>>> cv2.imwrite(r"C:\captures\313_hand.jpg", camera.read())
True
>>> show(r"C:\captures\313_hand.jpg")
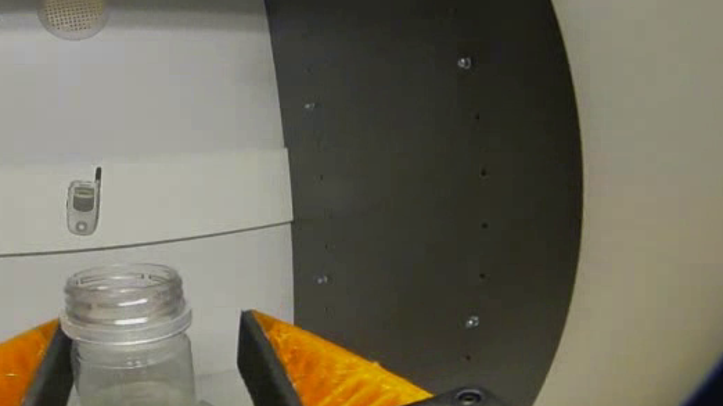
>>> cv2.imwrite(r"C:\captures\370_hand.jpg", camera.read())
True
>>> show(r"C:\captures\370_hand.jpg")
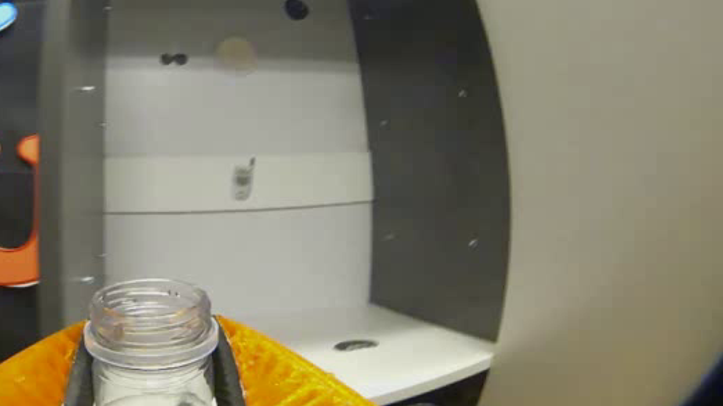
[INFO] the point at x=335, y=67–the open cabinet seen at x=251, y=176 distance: 21.2 centimetres.
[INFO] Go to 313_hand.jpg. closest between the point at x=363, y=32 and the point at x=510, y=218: The point at x=510, y=218.
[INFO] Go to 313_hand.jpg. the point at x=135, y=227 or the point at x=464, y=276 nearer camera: The point at x=464, y=276.
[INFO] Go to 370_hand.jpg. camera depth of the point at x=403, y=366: 38.8 centimetres.
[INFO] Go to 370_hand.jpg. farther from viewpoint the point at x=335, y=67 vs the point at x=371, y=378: The point at x=335, y=67.
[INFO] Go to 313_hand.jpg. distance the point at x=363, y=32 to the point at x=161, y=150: 18.6 centimetres.
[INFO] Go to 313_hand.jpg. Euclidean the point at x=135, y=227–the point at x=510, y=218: 26.3 centimetres.
